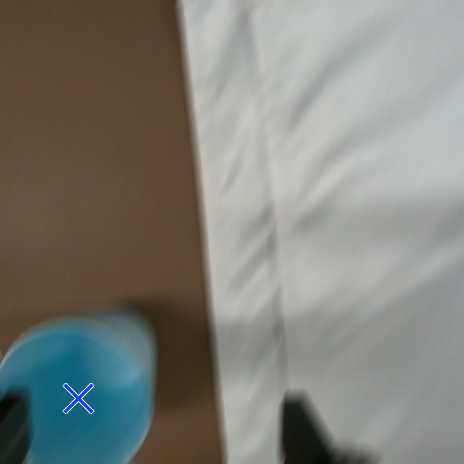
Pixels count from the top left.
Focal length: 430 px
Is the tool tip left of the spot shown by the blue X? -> No.
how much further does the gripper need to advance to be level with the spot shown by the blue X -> 9.7 cm.
